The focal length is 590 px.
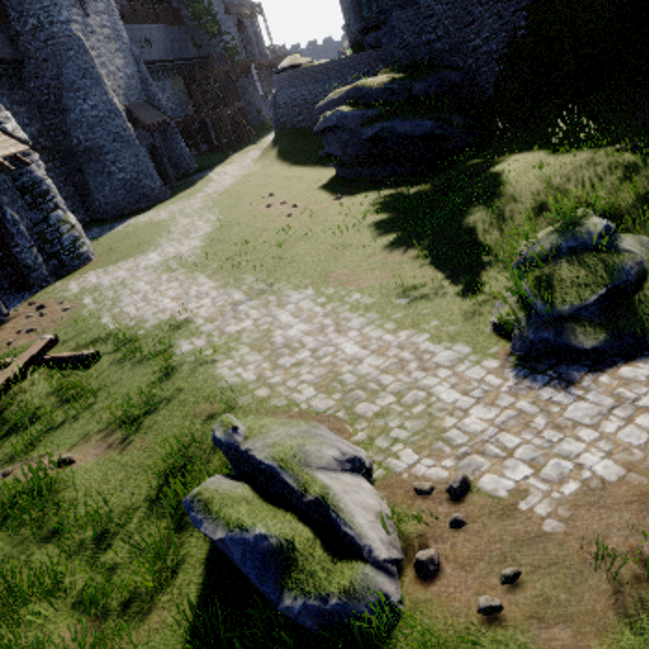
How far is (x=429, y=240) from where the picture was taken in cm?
1509

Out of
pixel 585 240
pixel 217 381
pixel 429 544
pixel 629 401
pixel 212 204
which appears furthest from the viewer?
pixel 212 204

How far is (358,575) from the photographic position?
18.6 feet

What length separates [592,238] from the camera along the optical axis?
943 centimetres

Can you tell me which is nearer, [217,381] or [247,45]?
[217,381]

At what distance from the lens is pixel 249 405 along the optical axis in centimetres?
1016

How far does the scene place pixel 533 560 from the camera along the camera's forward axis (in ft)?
18.4

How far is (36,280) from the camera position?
23.0 m

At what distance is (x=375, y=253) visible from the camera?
15848mm

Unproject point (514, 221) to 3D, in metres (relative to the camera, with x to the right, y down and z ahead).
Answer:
(4.67, -2.53, 13.85)

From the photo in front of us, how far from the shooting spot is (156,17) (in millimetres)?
56467

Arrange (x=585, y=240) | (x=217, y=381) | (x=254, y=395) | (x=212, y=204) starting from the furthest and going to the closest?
(x=212, y=204) > (x=217, y=381) > (x=254, y=395) > (x=585, y=240)

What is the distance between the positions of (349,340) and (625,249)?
5287 millimetres

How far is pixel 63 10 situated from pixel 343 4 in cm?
1551

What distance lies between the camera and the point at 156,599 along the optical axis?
6961 mm

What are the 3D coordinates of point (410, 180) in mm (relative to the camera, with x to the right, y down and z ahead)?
(3453, -5630, 22711)

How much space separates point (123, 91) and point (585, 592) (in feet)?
126

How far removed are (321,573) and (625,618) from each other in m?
2.72

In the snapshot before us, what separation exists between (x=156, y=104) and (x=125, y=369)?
107 ft

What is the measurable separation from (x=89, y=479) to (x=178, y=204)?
2470cm

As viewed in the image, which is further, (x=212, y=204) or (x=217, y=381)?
(x=212, y=204)

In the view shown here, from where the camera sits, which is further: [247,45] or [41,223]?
[247,45]

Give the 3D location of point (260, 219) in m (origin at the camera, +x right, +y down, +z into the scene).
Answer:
(-2.30, -4.12, 23.66)
